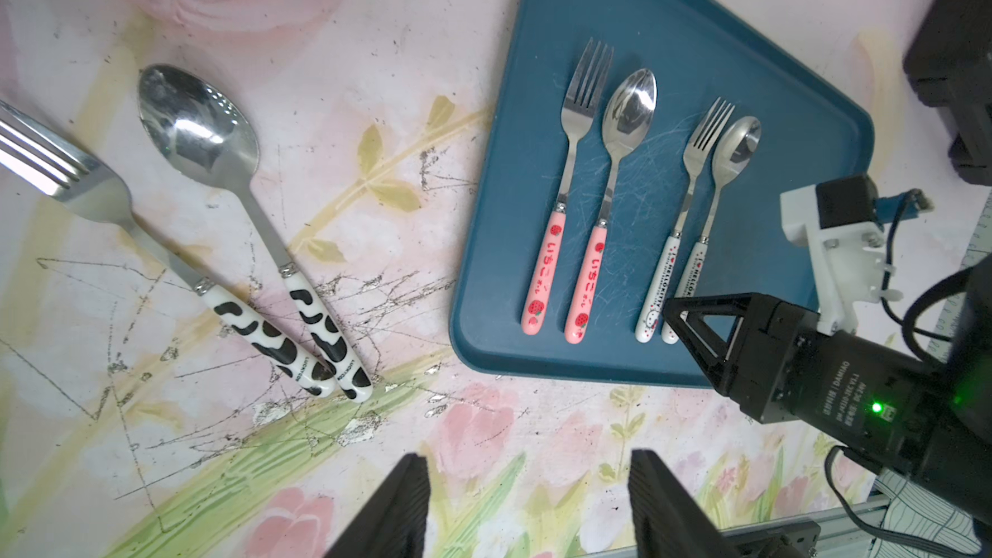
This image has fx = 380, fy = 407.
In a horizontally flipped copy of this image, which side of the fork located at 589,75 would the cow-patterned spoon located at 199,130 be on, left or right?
right
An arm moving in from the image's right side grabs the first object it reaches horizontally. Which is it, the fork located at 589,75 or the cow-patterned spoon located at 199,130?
the fork
